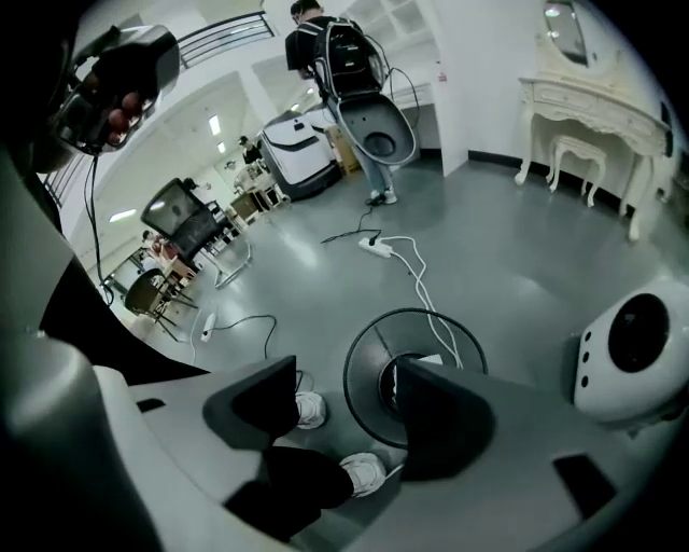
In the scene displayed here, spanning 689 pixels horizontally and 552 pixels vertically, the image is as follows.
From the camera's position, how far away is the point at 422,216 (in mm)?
869

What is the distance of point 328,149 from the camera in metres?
1.744

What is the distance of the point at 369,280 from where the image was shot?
28.44 inches

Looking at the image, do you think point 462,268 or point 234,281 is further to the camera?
point 234,281

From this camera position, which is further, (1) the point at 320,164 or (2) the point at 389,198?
(1) the point at 320,164

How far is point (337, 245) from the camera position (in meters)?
0.996

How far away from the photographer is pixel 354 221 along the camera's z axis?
1.105 meters

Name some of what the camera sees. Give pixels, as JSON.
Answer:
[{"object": "paper", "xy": [430, 359]}]

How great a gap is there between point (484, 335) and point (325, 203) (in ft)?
5.386

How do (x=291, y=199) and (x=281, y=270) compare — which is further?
(x=291, y=199)

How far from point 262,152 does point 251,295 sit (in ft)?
6.161

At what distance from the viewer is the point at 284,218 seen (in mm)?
1796

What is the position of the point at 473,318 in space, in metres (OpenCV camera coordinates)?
(0.431, 0.128, 0.448)

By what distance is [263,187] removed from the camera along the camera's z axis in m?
2.220

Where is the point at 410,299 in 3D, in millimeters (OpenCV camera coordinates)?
(256, 74, 588)

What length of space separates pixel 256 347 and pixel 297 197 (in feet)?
6.230

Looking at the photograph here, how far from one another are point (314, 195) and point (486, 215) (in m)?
1.824

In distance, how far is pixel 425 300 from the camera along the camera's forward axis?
0.561 m
